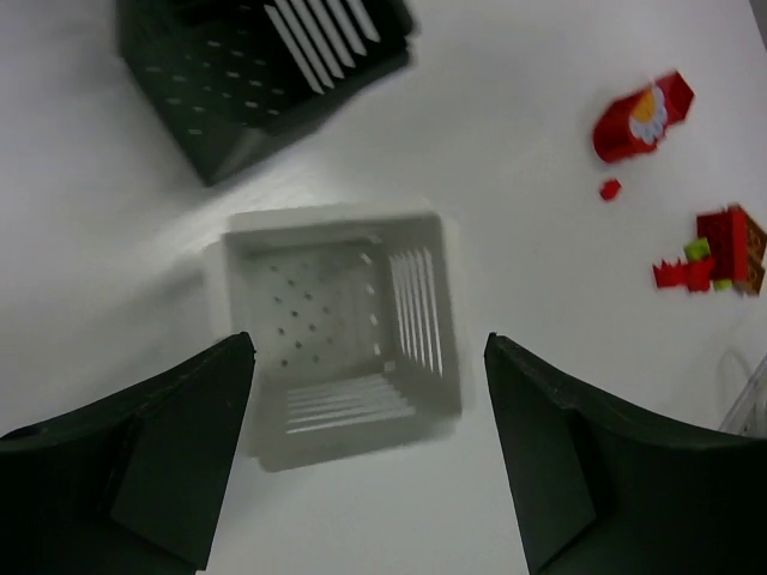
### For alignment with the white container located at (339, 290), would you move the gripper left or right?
Left.

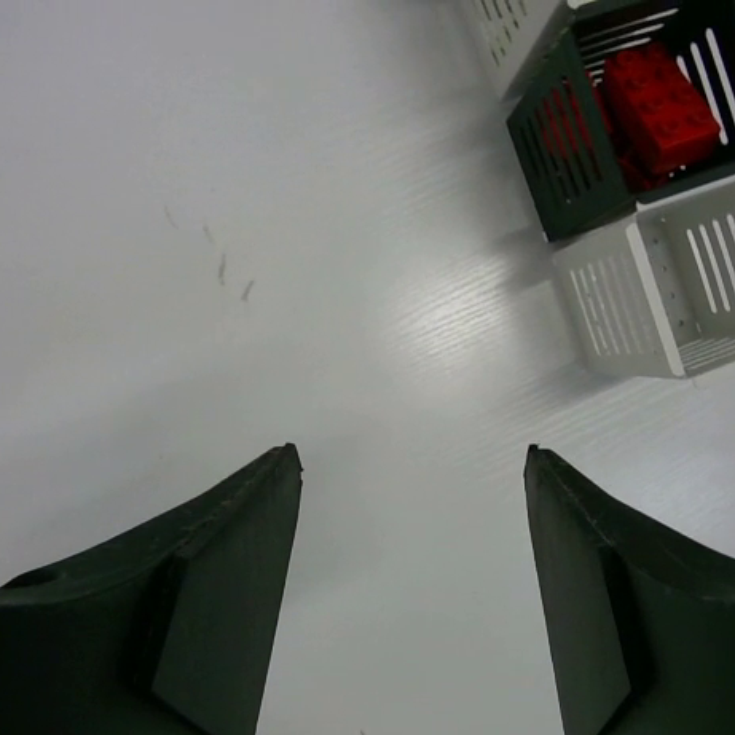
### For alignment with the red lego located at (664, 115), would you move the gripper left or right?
Right.

